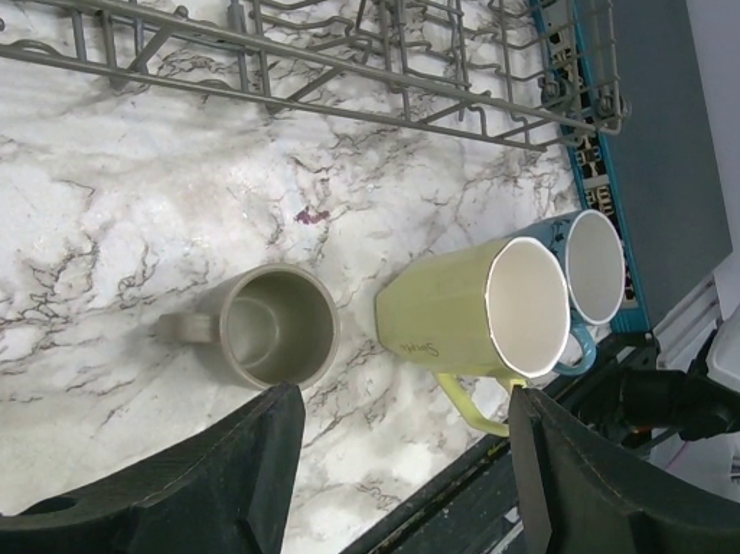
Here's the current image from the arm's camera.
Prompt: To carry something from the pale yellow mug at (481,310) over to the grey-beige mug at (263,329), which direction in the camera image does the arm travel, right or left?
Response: left

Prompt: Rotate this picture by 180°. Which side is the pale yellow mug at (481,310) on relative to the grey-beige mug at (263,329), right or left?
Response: left

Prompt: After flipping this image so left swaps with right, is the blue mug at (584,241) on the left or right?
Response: left

